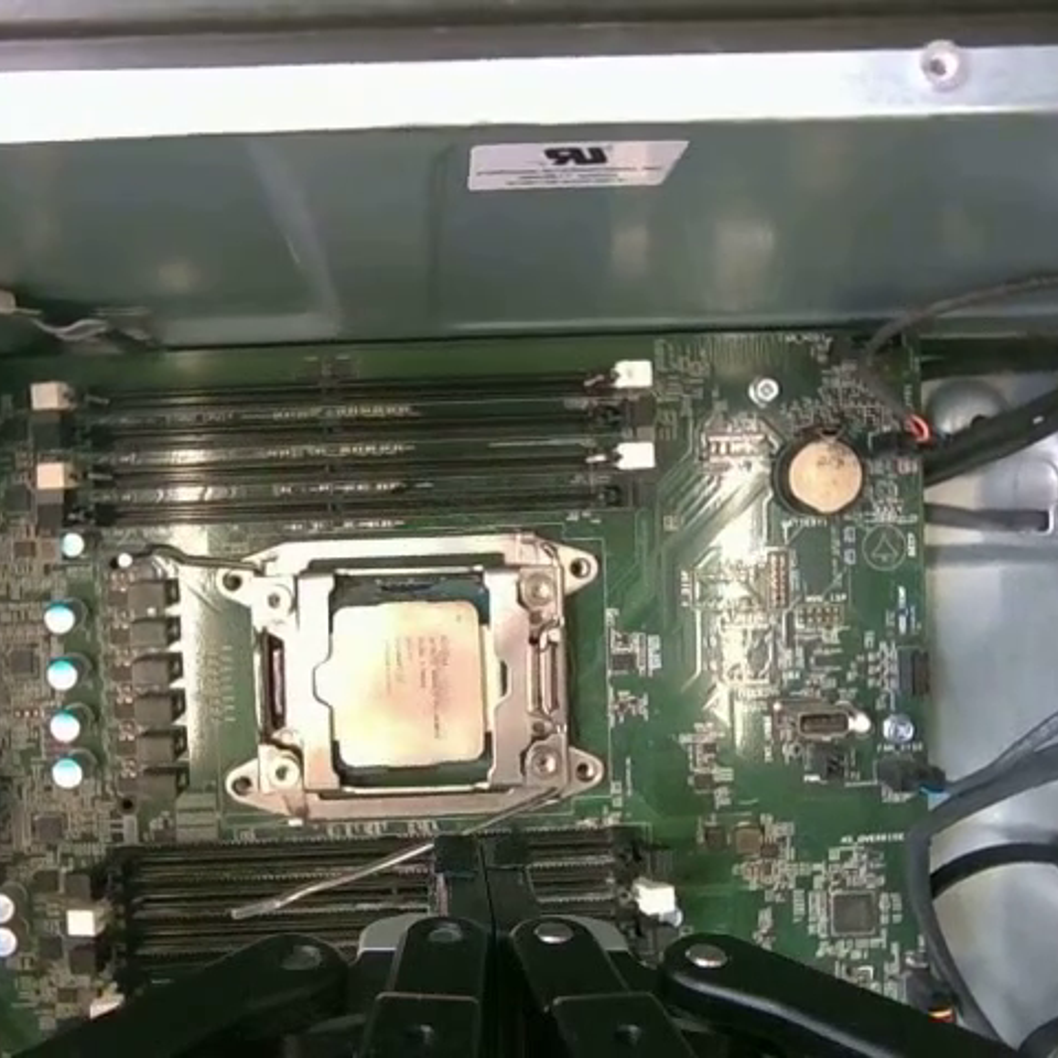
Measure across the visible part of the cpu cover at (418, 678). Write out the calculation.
Real size ≈ 8.2 cm
Edge pixels: (256, 684), (564, 673)
Size in the image = √((564 - 256)² + (684 - 673)²) = 308 px
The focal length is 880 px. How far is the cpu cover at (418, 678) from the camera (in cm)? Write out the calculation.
Distance from the camera = focal length × real size / size in the image = 880 × 8.2 / 308 = 23.4 cm
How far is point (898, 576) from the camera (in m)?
0.240
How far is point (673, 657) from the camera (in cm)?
24.0
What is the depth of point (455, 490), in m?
0.236
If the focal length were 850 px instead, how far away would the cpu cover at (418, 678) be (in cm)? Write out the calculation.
Distance from the camera = focal length × real size / size in the image = 850 × 8.2 / 308 = 22.6 cm
